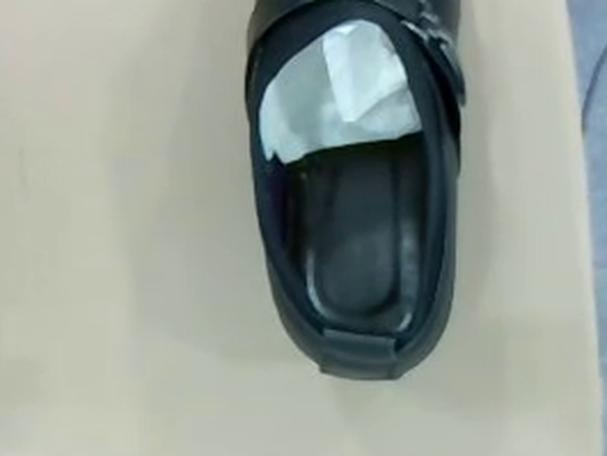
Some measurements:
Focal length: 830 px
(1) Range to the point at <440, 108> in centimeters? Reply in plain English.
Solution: Roughly 28.5 cm.
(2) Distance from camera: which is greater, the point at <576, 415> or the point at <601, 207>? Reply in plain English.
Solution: The farther one is the point at <601, 207>.
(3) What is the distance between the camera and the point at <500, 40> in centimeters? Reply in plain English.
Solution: It's about 35.5 cm away.
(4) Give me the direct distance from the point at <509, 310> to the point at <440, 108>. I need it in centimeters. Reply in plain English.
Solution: Close to 11.1 cm.
